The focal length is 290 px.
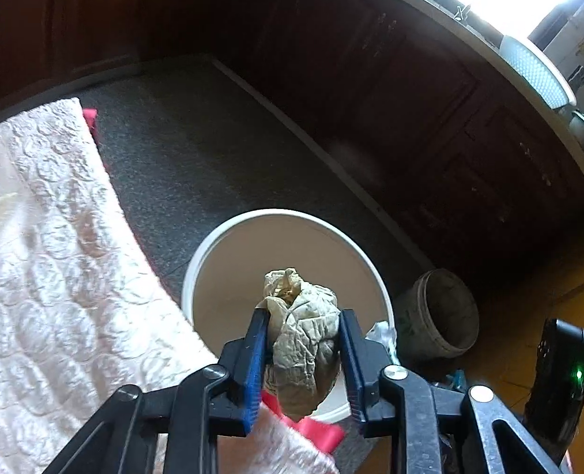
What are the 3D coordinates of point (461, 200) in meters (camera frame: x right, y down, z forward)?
(0.588, -0.133, 0.888)

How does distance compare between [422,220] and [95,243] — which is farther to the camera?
[422,220]

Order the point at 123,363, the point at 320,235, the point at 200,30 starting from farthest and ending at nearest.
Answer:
the point at 200,30 > the point at 320,235 > the point at 123,363

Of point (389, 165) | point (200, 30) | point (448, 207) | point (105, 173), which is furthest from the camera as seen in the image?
point (200, 30)

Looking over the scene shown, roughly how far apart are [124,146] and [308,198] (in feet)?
2.375

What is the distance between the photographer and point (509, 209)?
2.530 feet

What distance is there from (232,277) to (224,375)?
14.82 inches

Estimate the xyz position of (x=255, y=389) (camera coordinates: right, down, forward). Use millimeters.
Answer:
(-11, 44, 75)

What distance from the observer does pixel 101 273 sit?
167mm

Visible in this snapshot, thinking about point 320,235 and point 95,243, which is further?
point 320,235

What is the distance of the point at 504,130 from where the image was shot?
67.1 centimetres

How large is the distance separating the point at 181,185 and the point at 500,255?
1150 millimetres

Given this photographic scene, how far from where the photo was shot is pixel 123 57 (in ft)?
3.229

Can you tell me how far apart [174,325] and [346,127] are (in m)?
1.067

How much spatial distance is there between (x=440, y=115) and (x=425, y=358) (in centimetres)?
76.4

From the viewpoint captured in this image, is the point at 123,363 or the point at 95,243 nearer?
the point at 123,363

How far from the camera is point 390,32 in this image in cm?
75.5

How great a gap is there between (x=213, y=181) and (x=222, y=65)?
814mm

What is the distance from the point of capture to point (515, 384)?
463mm

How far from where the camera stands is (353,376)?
0.253ft

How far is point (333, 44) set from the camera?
91.2cm

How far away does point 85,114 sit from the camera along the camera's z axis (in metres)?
0.280

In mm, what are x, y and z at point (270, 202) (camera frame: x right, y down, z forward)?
(-75, -122, 1017)
